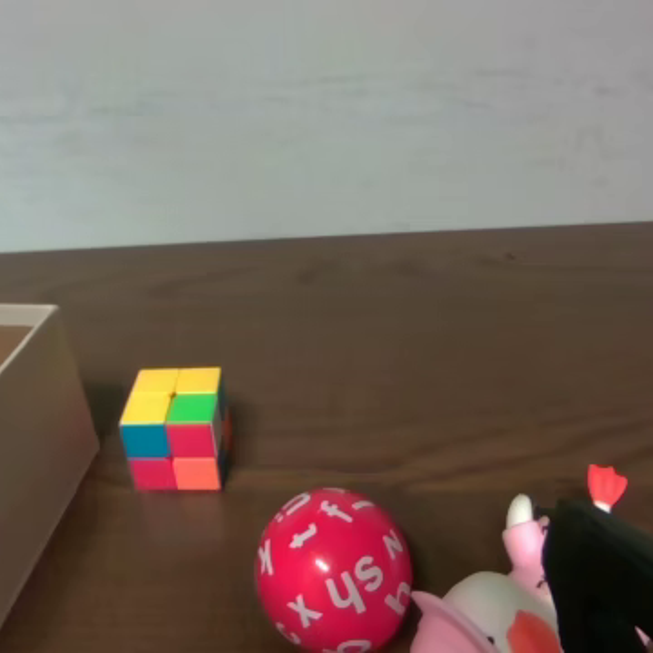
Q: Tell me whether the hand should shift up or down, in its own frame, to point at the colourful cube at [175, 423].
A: Down
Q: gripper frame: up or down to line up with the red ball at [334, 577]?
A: Down
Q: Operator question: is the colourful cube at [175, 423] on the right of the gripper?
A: No
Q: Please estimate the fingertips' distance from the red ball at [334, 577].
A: 13.5 centimeters
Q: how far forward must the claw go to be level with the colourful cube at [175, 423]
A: 18.4 centimeters
